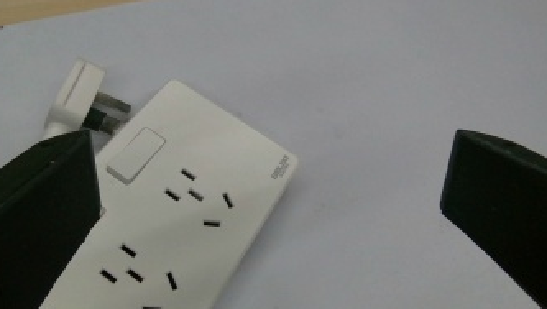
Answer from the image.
foreground pick, the surface at (462, 101) vs the white plug located at (79, 97): white plug located at (79, 97)
3D dist the surface at (329, 171) to the surface at (462, 101) (centimetres): 12.2
distance camera to the power strip located at (178, 230) (centimetres): 16.1
d(the power strip located at (178, 230), the surface at (422, 239)) (centimetres): 13.9
the surface at (25, 219) range from camera (centimetres): 6.2
the surface at (422, 239)/the surface at (418, 4) farther from lens: surface at (418, 4)
distance camera to the surface at (127, 166) (centimetres): 16.6
viewer distance to the surface at (391, 304) (centimetres): 19.4
